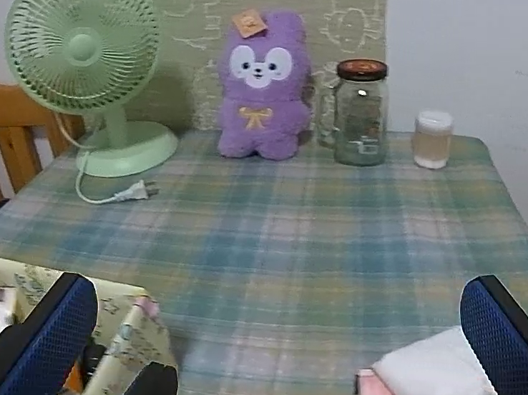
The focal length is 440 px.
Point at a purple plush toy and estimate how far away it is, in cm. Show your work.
Position in the image: (263, 69)
Opposite edges: (264, 13), (264, 157)
Apparent size = 157 − 13 = 144 px
Real size ≈ 21.8 cm
Distance = focal length × real size ÷ apparent size = 440 × 21.8 ÷ 144 = 66.6 cm
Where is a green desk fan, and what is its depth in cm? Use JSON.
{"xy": [84, 36], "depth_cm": 49.4}
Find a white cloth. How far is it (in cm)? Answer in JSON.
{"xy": [438, 378], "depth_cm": 27.3}
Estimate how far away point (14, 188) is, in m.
0.874
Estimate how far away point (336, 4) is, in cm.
64.6
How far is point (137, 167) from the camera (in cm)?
64.1
